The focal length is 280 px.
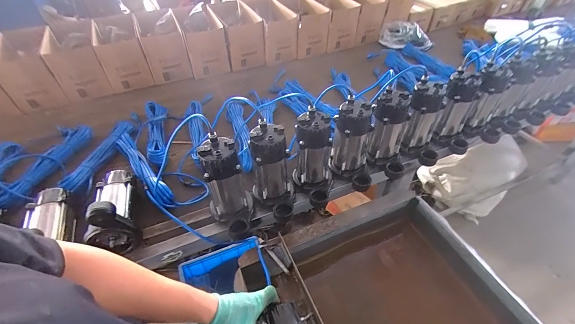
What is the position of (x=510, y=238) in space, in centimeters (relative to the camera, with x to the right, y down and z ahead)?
(119.7, 41.2, 152.1)

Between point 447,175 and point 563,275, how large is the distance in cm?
69.5

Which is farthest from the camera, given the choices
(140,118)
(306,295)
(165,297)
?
(140,118)

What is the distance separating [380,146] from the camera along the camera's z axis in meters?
0.862

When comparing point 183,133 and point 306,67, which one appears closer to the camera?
point 183,133

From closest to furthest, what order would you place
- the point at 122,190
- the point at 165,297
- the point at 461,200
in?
1. the point at 165,297
2. the point at 122,190
3. the point at 461,200

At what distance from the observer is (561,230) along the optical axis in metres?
1.589

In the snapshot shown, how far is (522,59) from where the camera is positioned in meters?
0.918

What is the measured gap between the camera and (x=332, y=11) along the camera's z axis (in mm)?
1308

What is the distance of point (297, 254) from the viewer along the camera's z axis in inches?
29.76

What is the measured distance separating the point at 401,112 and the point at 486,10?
148.9 cm

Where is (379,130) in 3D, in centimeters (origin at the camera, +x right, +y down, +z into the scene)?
(27.0, -9.2, 82.6)

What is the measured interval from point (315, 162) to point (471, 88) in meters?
0.518

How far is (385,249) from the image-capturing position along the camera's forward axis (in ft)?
2.687

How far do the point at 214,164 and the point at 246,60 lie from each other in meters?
0.865

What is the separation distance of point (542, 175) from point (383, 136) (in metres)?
1.546

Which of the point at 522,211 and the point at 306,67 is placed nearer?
the point at 306,67

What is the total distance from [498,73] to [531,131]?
1.573m

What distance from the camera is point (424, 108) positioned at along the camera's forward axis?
0.817 m

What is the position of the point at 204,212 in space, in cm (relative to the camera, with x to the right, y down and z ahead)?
(-23.5, 14.4, 80.1)

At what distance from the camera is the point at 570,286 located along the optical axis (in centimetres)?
136.0

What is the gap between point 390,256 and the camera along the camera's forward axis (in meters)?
0.786

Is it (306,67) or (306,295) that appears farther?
(306,67)
